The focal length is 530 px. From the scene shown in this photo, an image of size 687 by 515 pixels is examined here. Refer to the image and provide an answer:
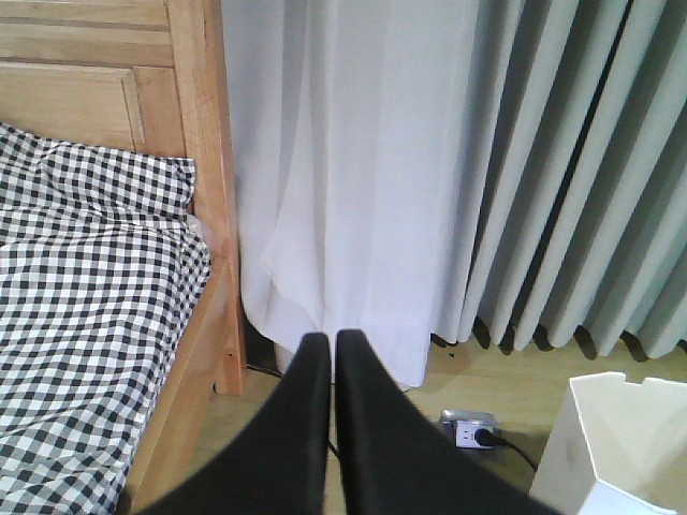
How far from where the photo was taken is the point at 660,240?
1154 millimetres

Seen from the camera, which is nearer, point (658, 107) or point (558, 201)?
point (658, 107)

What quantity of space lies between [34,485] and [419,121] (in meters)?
0.750

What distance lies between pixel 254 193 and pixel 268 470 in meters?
0.965

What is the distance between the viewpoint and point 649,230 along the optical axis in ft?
3.810

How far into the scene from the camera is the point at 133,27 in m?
0.782

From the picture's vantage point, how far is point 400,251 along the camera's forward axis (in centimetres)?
105.4

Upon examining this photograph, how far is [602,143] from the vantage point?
3.391 feet

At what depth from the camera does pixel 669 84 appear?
974 millimetres

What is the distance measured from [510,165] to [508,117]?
95 millimetres

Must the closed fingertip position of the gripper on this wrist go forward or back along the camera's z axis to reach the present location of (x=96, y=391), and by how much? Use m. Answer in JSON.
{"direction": "forward", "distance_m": 0.476}

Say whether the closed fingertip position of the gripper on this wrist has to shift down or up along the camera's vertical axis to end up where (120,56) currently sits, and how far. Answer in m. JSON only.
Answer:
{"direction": "up", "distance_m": 0.298}

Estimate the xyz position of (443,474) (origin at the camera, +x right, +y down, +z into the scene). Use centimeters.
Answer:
(1.4, 3.0, 6.6)

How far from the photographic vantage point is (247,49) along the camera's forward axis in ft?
3.009

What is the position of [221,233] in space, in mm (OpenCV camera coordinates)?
(-201, -2, 967)

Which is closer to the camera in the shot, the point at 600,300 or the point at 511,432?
the point at 511,432

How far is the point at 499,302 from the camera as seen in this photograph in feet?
4.276

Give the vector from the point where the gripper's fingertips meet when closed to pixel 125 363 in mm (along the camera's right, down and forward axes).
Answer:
(-245, 122, 512)

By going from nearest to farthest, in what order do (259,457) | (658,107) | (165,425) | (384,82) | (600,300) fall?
1. (259,457)
2. (165,425)
3. (384,82)
4. (658,107)
5. (600,300)

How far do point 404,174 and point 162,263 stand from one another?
18.20 inches

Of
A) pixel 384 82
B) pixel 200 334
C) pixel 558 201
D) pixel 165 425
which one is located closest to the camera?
pixel 165 425

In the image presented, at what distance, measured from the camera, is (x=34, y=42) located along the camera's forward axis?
801 mm

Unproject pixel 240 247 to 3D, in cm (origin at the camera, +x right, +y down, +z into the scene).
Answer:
(-18.0, 2.5, 104.8)

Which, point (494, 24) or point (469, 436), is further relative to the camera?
point (469, 436)

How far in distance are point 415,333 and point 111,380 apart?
0.681m

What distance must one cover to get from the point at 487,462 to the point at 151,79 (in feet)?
3.230

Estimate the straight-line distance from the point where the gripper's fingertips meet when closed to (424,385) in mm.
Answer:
1235
